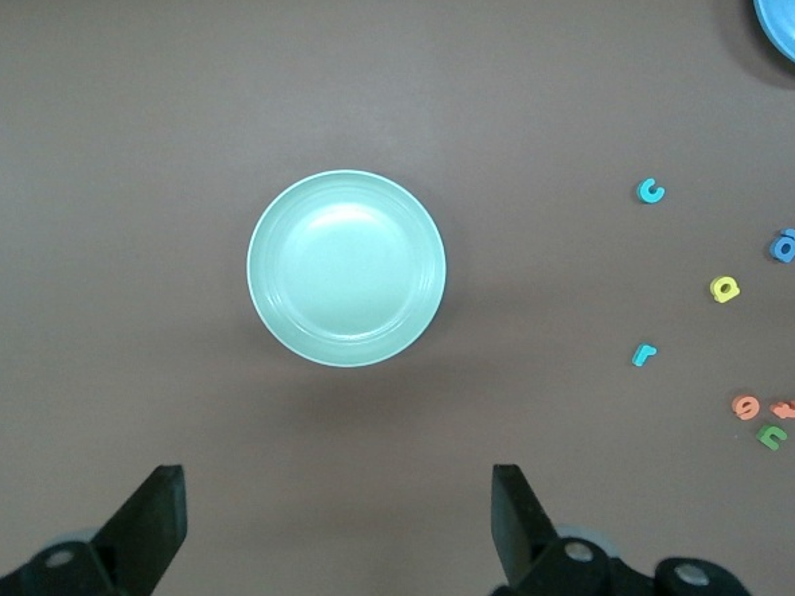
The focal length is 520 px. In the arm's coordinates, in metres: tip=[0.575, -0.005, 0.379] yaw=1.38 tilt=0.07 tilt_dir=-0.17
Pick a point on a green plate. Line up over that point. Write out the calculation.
Green plate: at (346, 263)
Going straight down, the gripper lands at: (362, 281)
Error right in the picture ≈ -0.016 m
Error up in the picture ≈ 0.019 m
Picture right, in the arm's axes = (cos(yaw), sin(yaw)) = (cos(1.38), sin(1.38)) = (0.190, 0.982)
Picture up, in the arm's axes = (-sin(yaw), cos(yaw)) = (-0.982, 0.190)
Move = error right × picture right + error up × picture up = -0.016 × (0.190, 0.982) + 0.019 × (-0.982, 0.190) = (-0.022, -0.012) m
Target = tip + move = (0.575, -0.005) + (-0.022, -0.012) = (0.553, -0.017) m
Length of the move = √((-0.022)² + (-0.012)²) = 0.025 m
Lined up before the move (within 0.02 m)? 0.025 ≥ 0.02, so no
